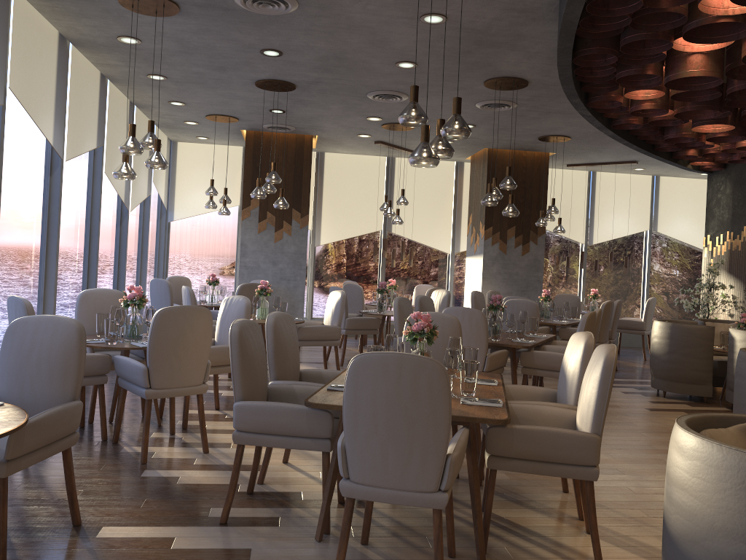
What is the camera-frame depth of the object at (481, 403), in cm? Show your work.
Opposite edges: (460, 401), (503, 403)
Actual size parallel to the image plane ≈ 21.2 cm
Size in the image = √((503 − 460)² + (403 − 401)²) = 43 px
Focal length ≈ 650 px
Distance from the camera = focal length × actual size / size in the image = 650 × 21.2 / 43 = 320.5 cm
